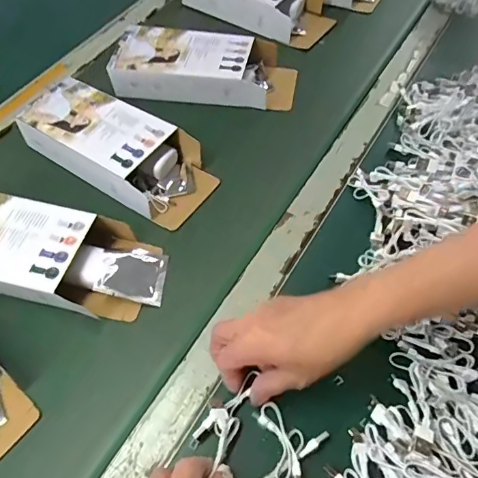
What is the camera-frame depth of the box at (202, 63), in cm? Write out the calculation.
Edges: (109, 59), (297, 76)
Real span parallel to the image plane ≈ 26.7 cm
Span in pixels = √((297 - 109)² + (76 - 59)²) = 189 px
Focal length ≈ 450 px
Distance from the camera = focal length × real span / span in pixels = 450 × 26.7 / 189 = 63.6 cm
